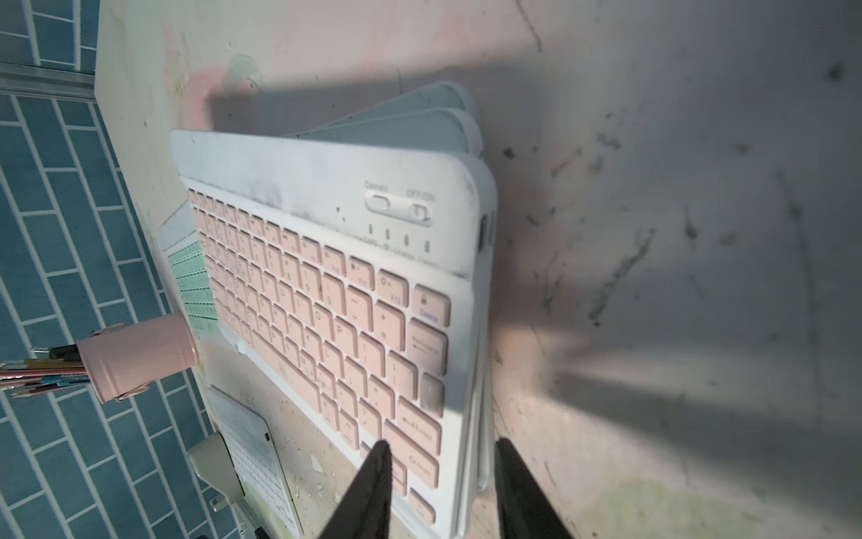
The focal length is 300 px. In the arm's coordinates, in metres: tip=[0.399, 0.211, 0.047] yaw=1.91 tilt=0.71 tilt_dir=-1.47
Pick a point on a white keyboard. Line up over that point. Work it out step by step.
White keyboard: pixel (244, 429)
Spot straight below the gripper: (452, 436)
Offset right in the picture ≈ -0.350 m
Offset up in the picture ≈ -0.219 m (measured in the arm's xy plane; from this camera angle, the point appears above the landing spot)
Picture right, in the arm's axes = (cos(yaw), sin(yaw)) = (cos(1.91), sin(1.91)) = (-0.333, 0.943)
Picture up, in the arm's axes = (-sin(yaw), cos(yaw)) = (-0.943, -0.333)
Move = offset right × picture right + offset up × picture up = -0.350 × (-0.333, 0.943) + (-0.219) × (-0.943, -0.333) = (0.323, -0.257) m
Target = tip + move = (0.399, 0.211) + (0.323, -0.257) = (0.722, -0.046) m
Distance to move = √(0.323² + (-0.257)²) = 0.413 m
Lined up before moving (within 0.02 m)? 0.413 ≥ 0.02, so no
